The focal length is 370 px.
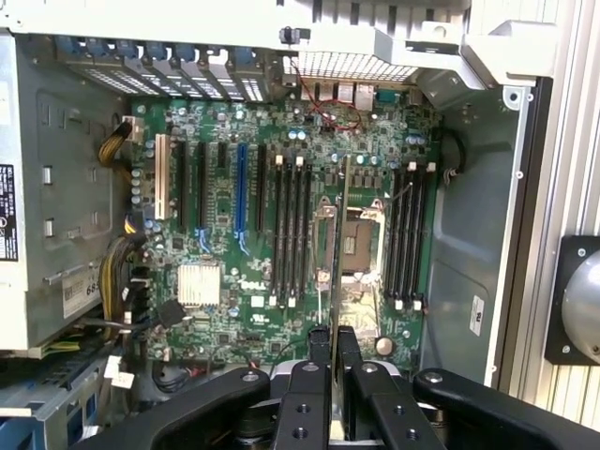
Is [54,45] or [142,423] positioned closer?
[142,423]

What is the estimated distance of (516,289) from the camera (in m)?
0.25

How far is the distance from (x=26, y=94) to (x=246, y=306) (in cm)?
26.8

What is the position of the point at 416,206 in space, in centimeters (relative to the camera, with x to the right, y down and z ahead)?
(12.5, -2.4, 39.3)

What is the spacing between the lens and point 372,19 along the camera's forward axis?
0.38 metres

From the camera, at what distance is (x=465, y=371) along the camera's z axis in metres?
0.30

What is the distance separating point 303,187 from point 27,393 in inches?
11.82

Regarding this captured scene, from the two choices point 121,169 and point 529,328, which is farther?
point 529,328

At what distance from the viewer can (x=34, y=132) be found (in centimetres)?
24.5

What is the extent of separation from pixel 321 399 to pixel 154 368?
382 mm

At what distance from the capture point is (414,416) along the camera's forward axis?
8.1cm

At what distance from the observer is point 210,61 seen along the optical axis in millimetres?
267

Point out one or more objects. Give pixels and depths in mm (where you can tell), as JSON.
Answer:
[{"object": "square silver processor socket", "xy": [361, 239], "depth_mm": 396}, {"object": "motherboard", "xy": [225, 310], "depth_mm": 405}, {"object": "ram", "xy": [340, 243]}]

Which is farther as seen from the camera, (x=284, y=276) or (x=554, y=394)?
(x=554, y=394)

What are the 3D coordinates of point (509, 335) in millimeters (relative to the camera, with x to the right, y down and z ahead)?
(147, 74, 256)

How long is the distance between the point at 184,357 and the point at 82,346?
0.11m

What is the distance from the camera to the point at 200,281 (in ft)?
1.29

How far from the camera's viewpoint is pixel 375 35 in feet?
0.74
